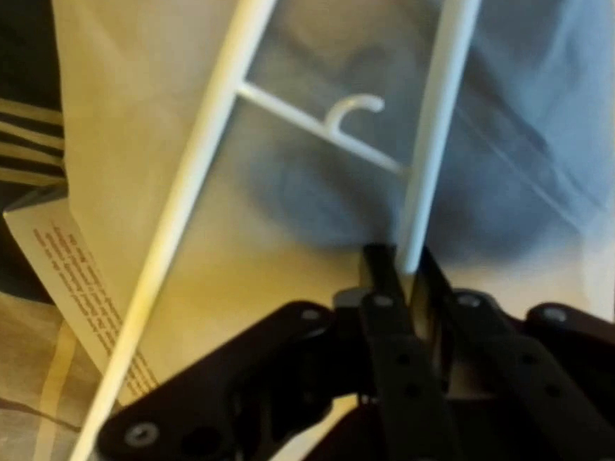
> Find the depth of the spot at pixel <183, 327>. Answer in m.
0.191 m.
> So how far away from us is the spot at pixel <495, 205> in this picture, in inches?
6.3 in.
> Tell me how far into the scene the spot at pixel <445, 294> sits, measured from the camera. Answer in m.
0.132 m.
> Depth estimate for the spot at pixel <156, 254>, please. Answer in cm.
17.6 cm.
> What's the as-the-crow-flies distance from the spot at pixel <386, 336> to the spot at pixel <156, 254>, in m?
0.099 m.
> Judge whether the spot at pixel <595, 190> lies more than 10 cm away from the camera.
Yes.
